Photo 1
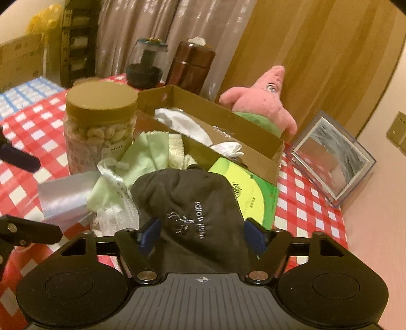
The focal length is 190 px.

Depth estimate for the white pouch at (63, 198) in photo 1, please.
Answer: 16.1 cm
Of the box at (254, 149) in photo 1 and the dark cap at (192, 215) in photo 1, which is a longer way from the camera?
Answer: the box
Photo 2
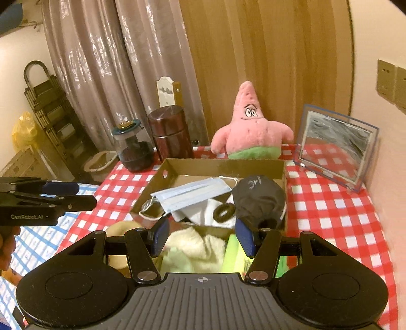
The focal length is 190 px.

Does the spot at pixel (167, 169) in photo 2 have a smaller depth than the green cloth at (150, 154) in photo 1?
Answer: nope
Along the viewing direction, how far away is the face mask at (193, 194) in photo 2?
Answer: 41.7 cm
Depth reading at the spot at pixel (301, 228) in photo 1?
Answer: 32.0 cm
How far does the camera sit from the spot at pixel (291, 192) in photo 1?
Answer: 39.6 cm
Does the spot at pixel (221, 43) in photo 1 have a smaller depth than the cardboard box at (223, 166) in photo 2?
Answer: nope
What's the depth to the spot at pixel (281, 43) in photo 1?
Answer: 43.6 cm
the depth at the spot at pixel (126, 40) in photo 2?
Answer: 116.4 cm
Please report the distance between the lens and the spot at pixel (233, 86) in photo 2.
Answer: 52.1 cm
